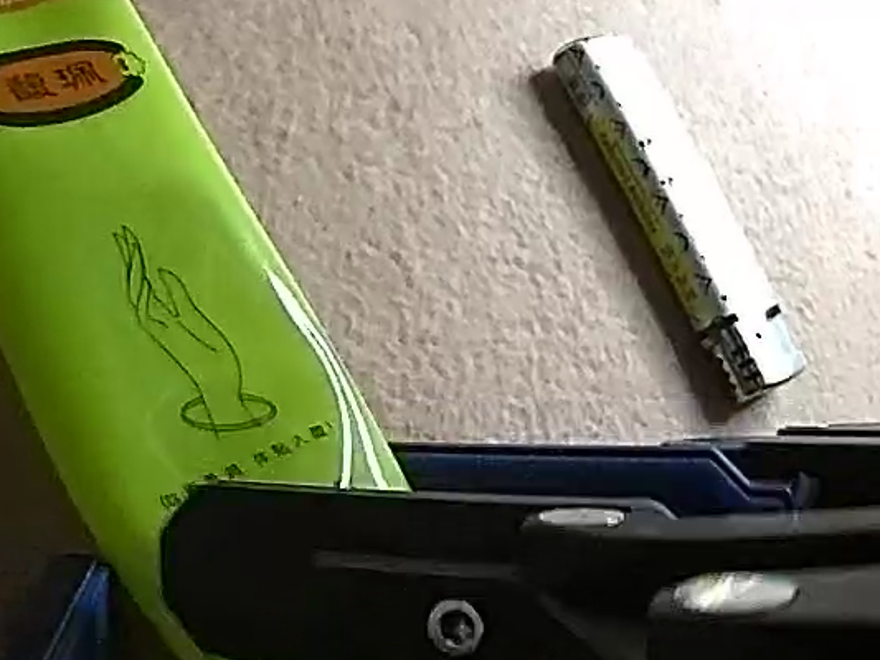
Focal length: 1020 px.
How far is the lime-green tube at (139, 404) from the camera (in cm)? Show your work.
Actual size ≈ 3.7 cm
Edge pixels: (47, 457), (311, 307)
Size in the image = sqrt((311 - 47)^2 + (457 - 307)^2) = 304 px
Distance = focal length * actual size / size in the image = 1020 * 3.7 / 304 = 12.4 cm
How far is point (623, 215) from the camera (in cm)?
18.8
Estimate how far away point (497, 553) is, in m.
0.088
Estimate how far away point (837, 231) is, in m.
0.226
